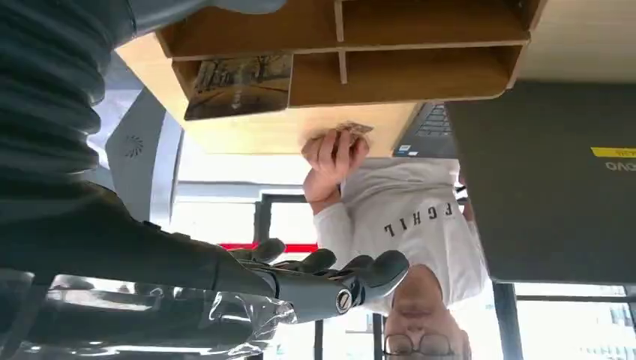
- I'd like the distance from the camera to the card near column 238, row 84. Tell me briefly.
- The distance between the lens and the card near column 238, row 84 is 6.8 in.
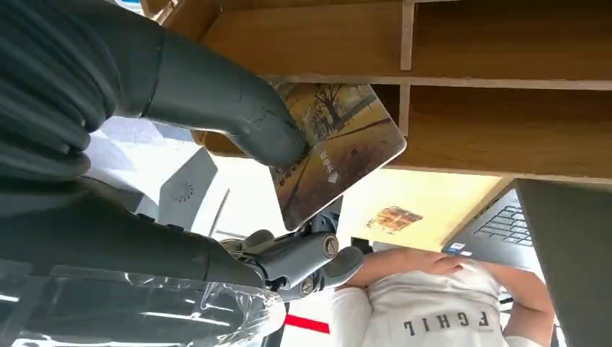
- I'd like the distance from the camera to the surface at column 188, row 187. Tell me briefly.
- The distance between the lens and the surface at column 188, row 187 is 52.4 in.
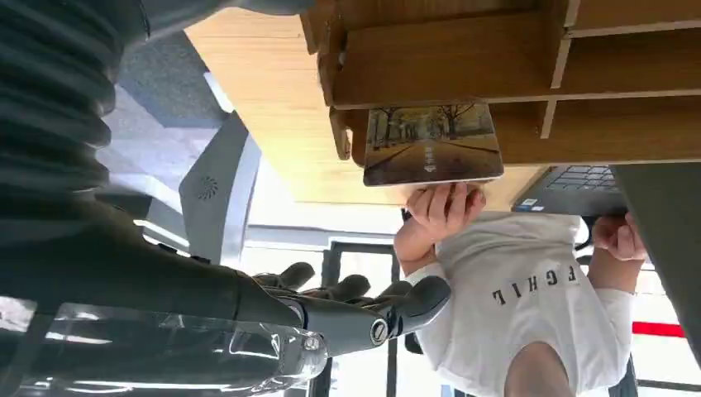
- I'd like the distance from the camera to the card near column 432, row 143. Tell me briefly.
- The distance between the lens and the card near column 432, row 143 is 5.9 in.
